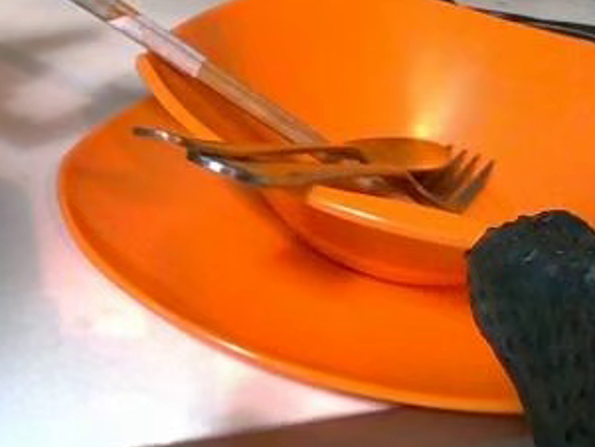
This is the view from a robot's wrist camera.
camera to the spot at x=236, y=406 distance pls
Approximately 22.4 cm.
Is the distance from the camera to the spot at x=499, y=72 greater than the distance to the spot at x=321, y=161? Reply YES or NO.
YES
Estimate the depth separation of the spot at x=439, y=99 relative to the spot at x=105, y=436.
Roughly 13.4 cm farther from the camera.
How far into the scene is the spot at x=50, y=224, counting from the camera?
Its depth is about 27.9 cm.
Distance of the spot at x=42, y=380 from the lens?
I'd say 22.1 cm.
